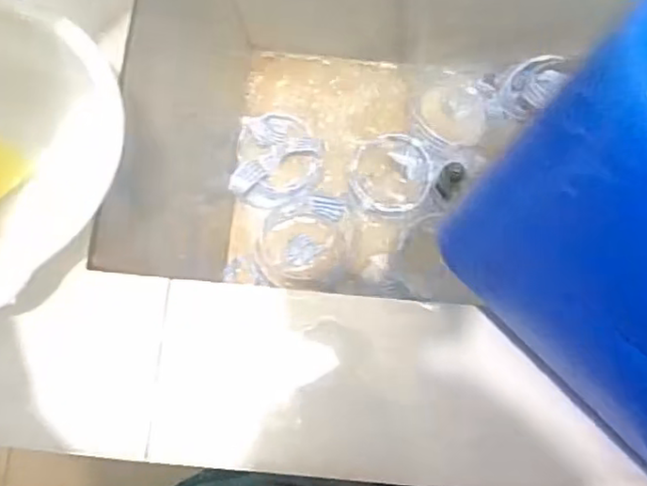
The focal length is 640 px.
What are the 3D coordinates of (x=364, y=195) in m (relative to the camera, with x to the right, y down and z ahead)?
(0.058, -0.068, 0.905)

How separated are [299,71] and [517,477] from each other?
0.664 metres

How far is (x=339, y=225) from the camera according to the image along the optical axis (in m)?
0.902

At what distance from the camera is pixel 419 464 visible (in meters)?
0.494

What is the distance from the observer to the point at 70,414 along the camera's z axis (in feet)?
1.519

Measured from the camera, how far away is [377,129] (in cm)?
93.2

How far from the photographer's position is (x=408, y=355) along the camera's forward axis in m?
0.493

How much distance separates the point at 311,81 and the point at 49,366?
0.617m

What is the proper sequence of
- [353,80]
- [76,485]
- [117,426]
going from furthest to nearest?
[76,485] > [353,80] > [117,426]

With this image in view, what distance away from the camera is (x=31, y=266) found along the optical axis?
405mm

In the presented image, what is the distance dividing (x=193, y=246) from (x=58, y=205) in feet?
1.498

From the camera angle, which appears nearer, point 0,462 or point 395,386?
point 395,386

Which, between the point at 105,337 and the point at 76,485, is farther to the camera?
the point at 76,485

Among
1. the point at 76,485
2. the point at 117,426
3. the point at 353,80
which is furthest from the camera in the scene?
the point at 76,485

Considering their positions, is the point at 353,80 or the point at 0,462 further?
the point at 0,462

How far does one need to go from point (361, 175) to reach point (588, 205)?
605mm

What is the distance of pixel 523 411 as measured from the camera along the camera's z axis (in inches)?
18.88

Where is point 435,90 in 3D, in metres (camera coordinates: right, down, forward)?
(0.165, -0.224, 0.924)

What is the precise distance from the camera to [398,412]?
494 mm

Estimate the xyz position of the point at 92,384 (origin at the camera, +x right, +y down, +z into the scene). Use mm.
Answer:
(-166, 101, 469)

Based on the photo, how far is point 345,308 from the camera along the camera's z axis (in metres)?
0.491

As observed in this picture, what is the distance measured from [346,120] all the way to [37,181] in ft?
1.789

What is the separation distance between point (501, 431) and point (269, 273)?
1.488ft
